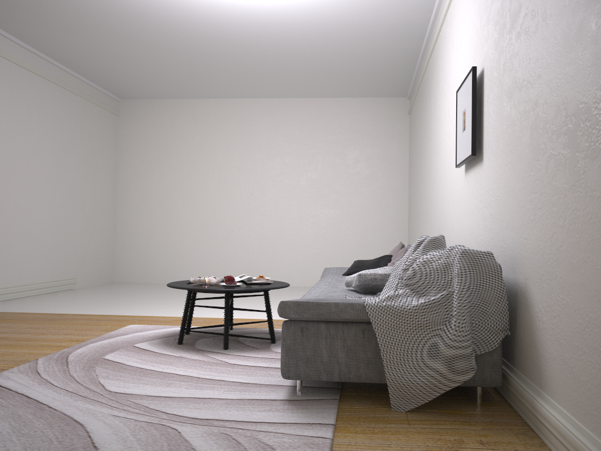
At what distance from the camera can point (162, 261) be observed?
29.6 feet

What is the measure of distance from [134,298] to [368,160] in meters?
4.31

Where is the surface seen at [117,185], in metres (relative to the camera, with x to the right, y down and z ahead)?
(-3.57, -0.70, 9.11)

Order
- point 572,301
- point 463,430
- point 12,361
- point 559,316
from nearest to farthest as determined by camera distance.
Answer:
point 572,301 < point 559,316 < point 463,430 < point 12,361

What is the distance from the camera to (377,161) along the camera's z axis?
8759 mm

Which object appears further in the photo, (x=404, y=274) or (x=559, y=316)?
(x=404, y=274)

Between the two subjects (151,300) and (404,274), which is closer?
(404,274)

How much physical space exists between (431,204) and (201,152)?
4720 millimetres

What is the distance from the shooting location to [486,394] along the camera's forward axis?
2.72m

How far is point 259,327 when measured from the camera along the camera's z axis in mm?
4654

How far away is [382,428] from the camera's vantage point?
2208 millimetres

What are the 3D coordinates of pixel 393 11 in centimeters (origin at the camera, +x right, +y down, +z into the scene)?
(76, -226, 547)

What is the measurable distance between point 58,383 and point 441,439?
1996mm

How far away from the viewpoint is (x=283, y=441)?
2.02 metres

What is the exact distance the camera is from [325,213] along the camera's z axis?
8.81 metres

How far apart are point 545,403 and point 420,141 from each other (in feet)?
17.2

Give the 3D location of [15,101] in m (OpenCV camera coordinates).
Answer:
(-3.79, -1.55, 6.45)

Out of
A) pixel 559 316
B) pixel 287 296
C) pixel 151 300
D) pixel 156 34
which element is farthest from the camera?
pixel 287 296

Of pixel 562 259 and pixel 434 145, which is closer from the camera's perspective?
pixel 562 259

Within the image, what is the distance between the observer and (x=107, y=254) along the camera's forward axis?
883 centimetres

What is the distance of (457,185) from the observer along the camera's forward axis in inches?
165

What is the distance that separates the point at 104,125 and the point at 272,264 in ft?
11.9

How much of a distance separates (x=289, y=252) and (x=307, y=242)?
354mm
